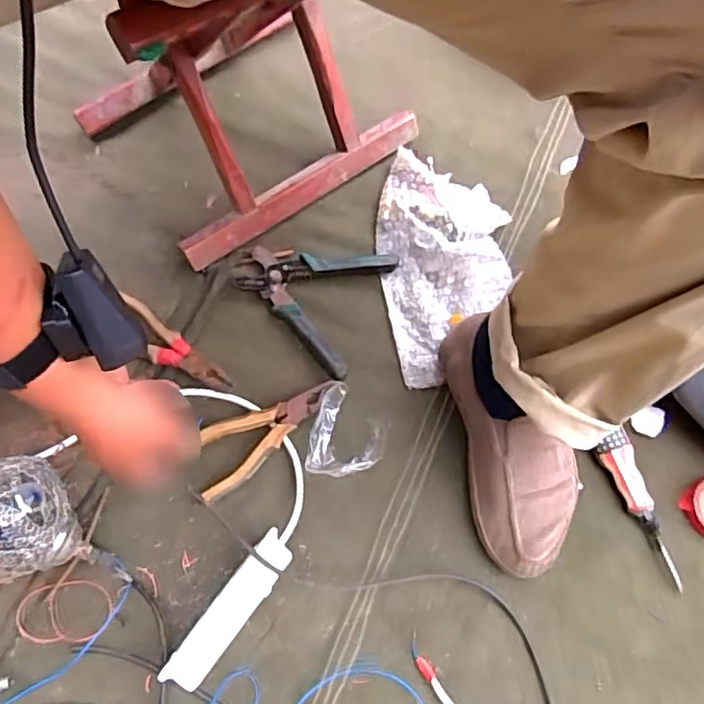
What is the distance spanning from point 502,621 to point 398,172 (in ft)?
1.612

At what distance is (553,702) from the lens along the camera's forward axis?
20.90 inches

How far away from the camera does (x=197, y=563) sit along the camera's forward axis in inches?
21.57

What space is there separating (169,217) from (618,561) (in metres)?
0.593

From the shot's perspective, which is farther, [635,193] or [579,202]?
[579,202]

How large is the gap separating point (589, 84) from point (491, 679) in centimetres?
48.1

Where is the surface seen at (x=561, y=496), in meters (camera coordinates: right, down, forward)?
(0.194, 0.136, 0.567)

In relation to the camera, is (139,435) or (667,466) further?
(667,466)

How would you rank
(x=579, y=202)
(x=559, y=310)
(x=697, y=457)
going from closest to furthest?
1. (x=579, y=202)
2. (x=559, y=310)
3. (x=697, y=457)

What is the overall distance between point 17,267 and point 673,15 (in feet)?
1.073

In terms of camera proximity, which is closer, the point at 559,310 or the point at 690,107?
the point at 690,107

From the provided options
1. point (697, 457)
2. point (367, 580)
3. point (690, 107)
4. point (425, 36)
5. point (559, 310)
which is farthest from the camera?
point (425, 36)

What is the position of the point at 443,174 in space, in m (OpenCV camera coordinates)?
(0.104, -0.203, 0.728)

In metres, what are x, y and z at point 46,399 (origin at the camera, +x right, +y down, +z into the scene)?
(-0.199, 0.031, 0.383)

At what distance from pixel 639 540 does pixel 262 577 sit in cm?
36.5

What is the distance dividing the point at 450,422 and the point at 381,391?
7.8 centimetres

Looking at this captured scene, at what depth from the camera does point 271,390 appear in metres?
0.615

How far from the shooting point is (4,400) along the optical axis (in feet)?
1.823

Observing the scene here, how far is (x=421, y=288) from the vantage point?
0.673 meters

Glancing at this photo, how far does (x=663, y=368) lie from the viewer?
39.6cm

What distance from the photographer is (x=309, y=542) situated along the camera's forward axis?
0.566 metres

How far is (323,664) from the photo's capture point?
0.530 m

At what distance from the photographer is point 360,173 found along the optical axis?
0.718 meters
